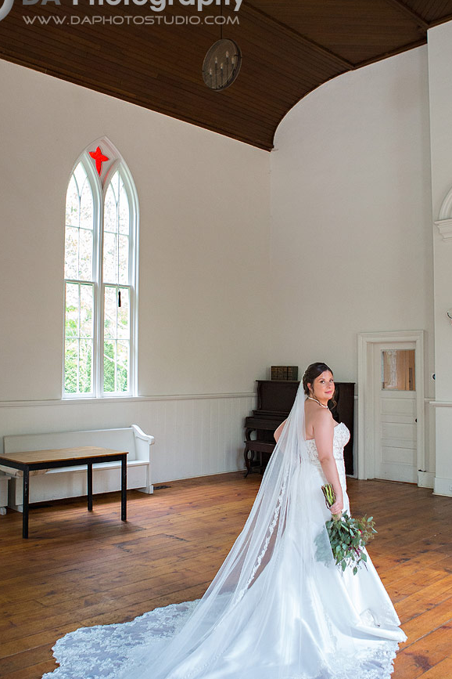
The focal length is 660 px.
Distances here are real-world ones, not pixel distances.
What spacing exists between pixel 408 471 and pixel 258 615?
6.07 m

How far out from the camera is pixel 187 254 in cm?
960

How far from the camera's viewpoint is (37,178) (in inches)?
313

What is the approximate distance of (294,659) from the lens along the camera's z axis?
10.9 feet

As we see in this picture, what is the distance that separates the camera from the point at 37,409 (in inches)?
310

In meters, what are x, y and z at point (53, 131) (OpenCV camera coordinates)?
(-2.10, -2.52, 8.11)

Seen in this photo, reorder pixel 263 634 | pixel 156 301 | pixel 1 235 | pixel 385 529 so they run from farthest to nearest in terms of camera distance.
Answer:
pixel 156 301, pixel 1 235, pixel 385 529, pixel 263 634

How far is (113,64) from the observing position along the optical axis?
327 inches

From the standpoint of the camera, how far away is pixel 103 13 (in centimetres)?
750

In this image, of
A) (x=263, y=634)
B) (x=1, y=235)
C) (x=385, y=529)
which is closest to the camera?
(x=263, y=634)

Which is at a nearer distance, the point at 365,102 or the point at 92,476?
the point at 92,476

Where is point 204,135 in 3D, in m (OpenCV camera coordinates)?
(-0.32, -3.04, 9.88)

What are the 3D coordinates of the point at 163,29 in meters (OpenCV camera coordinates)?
(-0.75, -3.72, 7.95)

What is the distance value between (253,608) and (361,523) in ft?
2.51

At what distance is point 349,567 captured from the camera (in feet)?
12.9

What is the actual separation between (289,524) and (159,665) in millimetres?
984

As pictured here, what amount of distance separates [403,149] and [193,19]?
334 centimetres

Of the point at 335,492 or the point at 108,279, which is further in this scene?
the point at 108,279

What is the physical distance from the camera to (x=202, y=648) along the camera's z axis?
328cm

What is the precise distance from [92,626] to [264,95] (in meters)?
8.06

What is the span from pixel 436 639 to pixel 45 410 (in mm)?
5372

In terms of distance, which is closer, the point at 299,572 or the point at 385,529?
the point at 299,572

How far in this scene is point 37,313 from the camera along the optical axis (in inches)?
312
